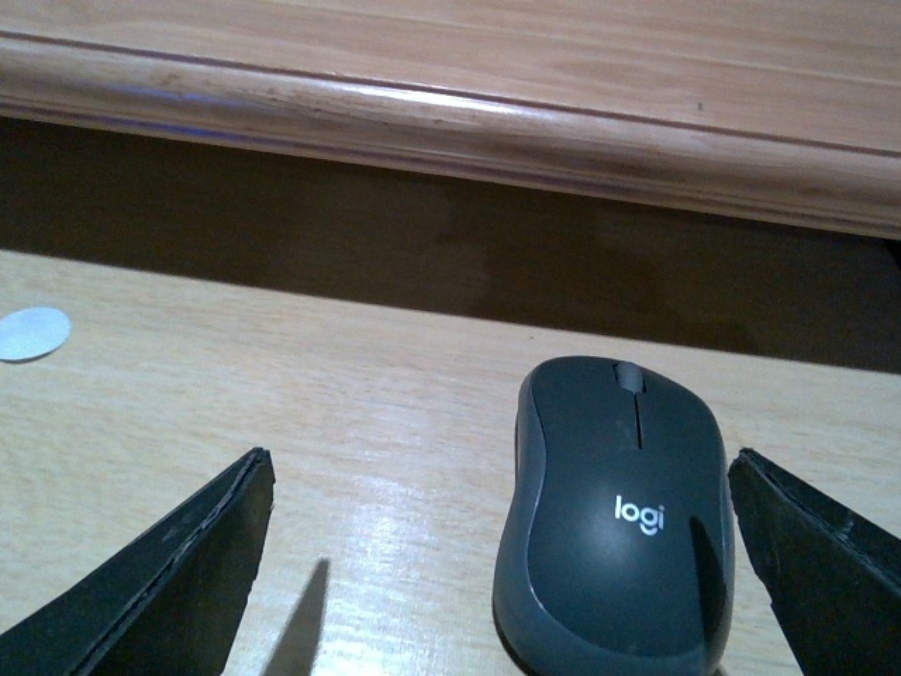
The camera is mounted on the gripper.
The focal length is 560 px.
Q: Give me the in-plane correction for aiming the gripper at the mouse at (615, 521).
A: right 2.8cm; down 2.5cm
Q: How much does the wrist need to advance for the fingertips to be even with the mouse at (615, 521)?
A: around 1.1cm
